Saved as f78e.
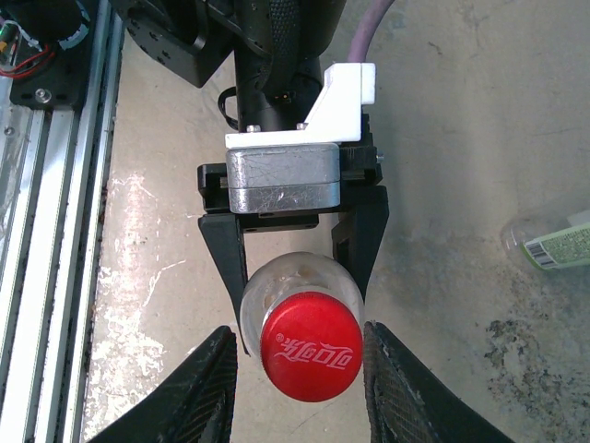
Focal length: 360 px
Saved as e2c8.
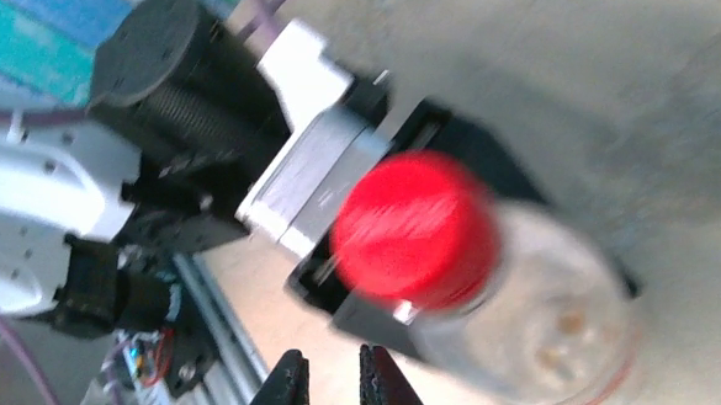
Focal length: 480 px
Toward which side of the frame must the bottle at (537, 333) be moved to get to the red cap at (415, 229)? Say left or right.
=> left
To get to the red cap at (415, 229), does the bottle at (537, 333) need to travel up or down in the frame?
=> up
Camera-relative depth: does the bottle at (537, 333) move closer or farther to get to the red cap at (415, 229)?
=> closer
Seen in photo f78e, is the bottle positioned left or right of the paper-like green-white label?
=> left
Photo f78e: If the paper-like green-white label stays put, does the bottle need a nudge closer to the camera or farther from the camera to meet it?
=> farther
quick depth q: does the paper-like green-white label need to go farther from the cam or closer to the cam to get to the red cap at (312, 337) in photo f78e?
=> closer
